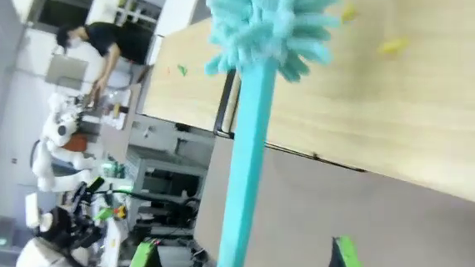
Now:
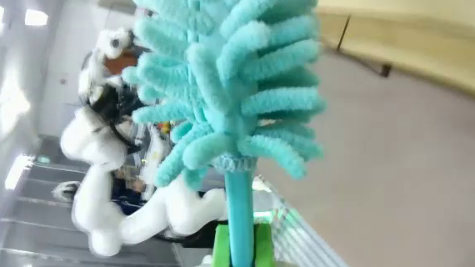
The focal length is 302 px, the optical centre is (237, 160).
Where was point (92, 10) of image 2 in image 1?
[38, 86]
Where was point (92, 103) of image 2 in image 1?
[43, 232]
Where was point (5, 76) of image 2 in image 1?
out of view
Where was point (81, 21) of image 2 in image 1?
[28, 97]
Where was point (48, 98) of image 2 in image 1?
[0, 179]
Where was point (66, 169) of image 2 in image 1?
hidden
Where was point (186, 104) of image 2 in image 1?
moved
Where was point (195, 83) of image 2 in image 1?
moved
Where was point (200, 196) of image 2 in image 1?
out of view
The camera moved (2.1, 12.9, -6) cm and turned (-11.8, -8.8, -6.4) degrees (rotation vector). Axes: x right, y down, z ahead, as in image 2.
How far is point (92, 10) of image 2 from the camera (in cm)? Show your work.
Match in image 1: (38, 86)
Lens distortion: too large to triangulate
Estimated depth ≈ 502.4 cm
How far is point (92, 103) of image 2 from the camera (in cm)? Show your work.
Match in image 1: (43, 232)
Lens distortion: too large to triangulate
Estimated depth ≈ 65.6 cm
